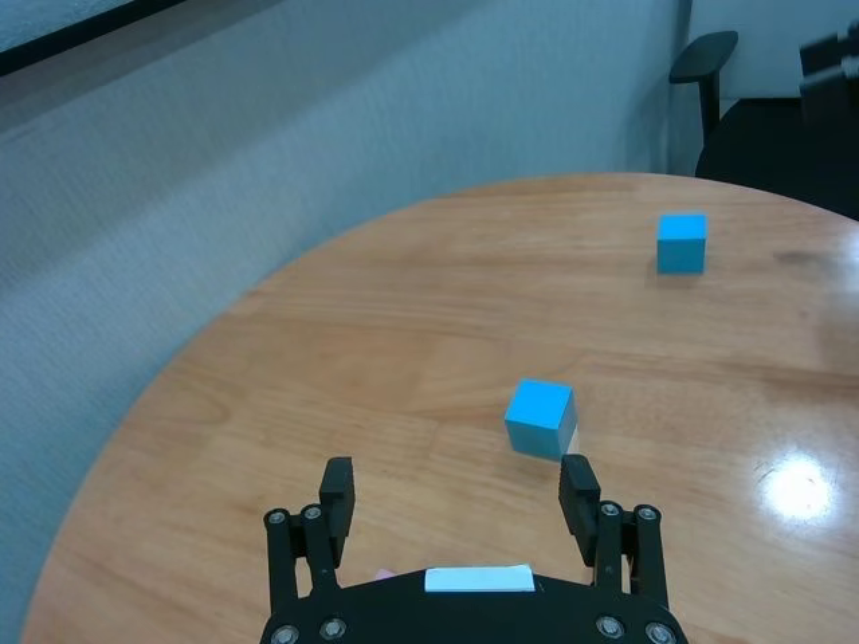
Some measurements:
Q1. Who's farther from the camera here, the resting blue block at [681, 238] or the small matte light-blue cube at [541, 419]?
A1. The resting blue block.

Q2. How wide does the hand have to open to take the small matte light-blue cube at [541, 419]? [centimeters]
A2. 3.9 centimeters.

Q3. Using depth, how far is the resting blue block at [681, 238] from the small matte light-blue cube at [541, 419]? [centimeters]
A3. 17.4 centimeters.

